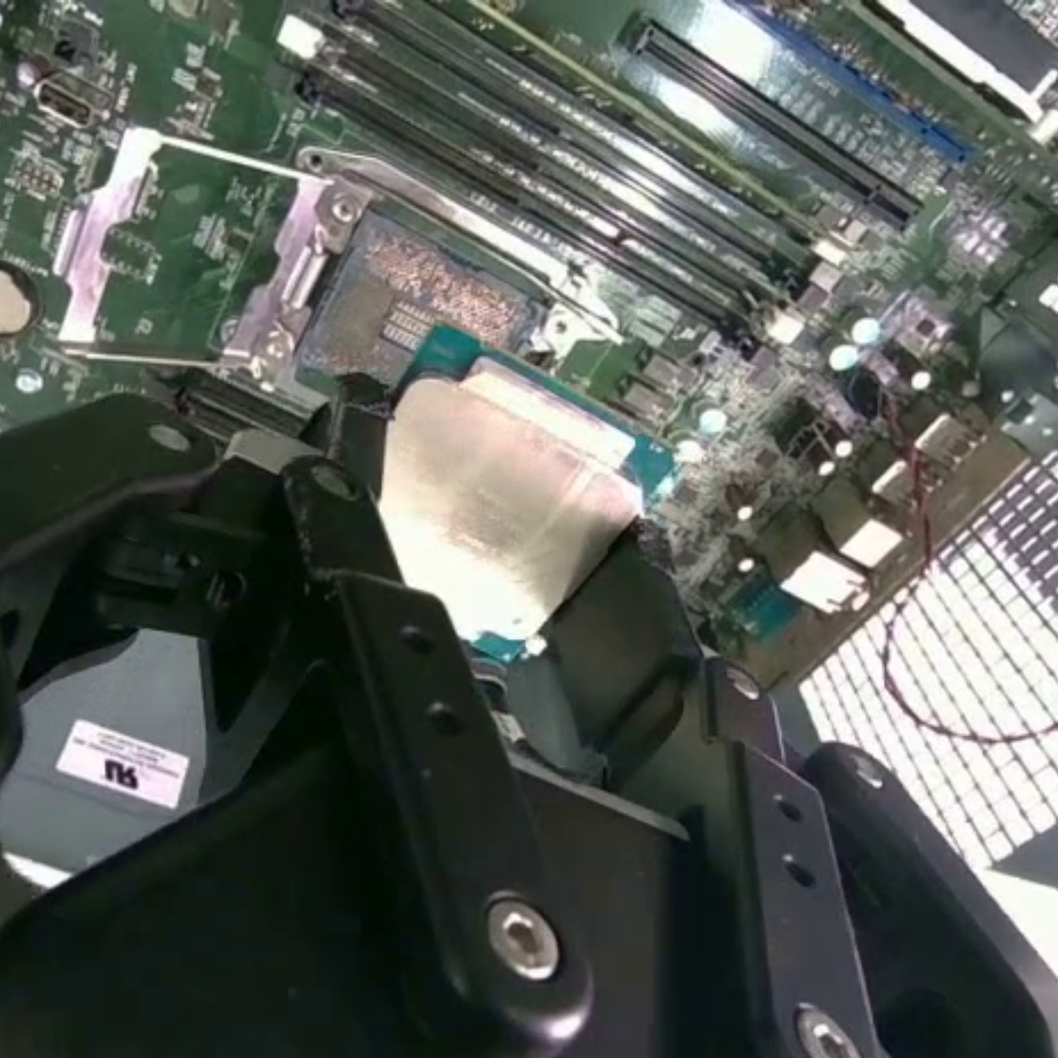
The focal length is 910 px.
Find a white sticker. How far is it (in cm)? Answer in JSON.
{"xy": [101, 755], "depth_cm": 22.3}
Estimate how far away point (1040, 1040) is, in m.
0.08
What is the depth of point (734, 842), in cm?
8.6
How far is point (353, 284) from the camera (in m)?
0.26
